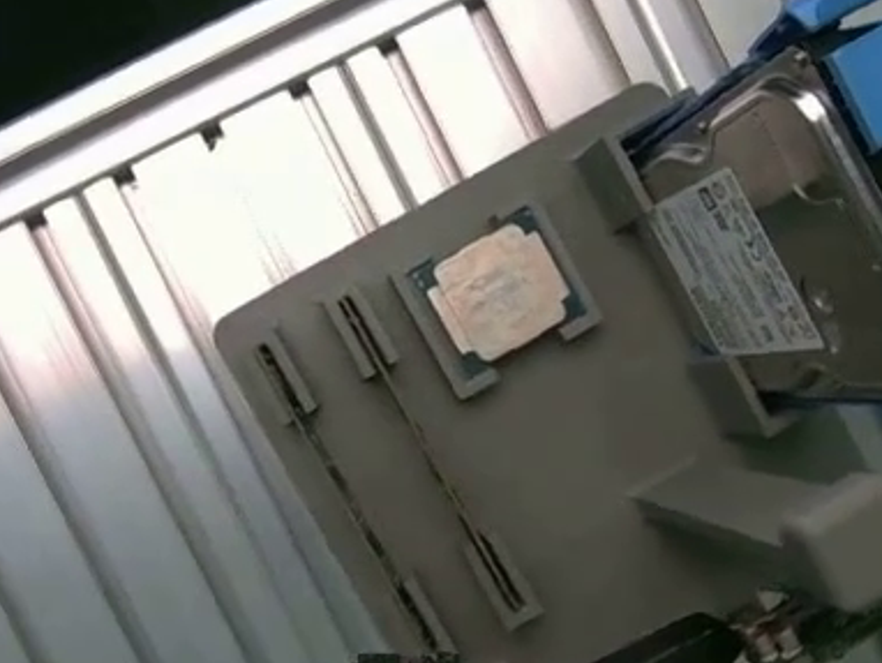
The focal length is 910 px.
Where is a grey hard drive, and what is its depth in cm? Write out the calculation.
Pixel: (774, 232)
Edge pixels: (706, 106), (861, 398)
Size in pixels = sqrt((861 - 706)^2 + (398 - 106)^2) = 331 px
True size ≈ 9.9 cm
Distance = focal length * true size / size in pixels = 910 * 9.9 / 331 = 27.2 cm
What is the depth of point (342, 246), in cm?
37.0
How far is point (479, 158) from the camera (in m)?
0.369
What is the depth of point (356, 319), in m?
0.337
